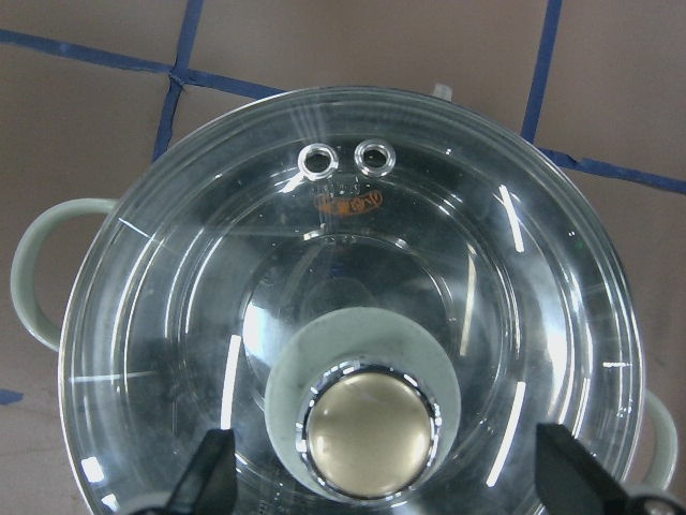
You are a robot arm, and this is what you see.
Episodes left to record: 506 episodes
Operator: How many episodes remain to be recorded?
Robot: There are 506 episodes left to record.
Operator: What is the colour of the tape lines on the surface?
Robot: Dark blue
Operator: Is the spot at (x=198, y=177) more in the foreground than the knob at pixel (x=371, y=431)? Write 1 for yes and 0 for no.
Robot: 0
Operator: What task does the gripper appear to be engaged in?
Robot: The gripper appears to be handling the glass lid of a pot, either placing it or removing it.
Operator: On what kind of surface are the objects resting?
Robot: The objects are resting on a brownish surface marked with lines of tape.
